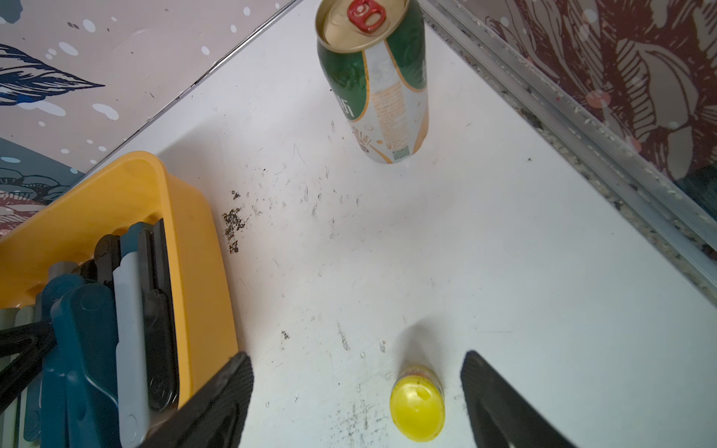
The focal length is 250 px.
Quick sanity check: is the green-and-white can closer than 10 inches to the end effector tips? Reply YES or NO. YES
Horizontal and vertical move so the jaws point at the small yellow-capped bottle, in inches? 1.4 inches to the right and 3.0 inches down, roughly.
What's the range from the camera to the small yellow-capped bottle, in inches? Roughly 6.0 inches from the viewpoint.
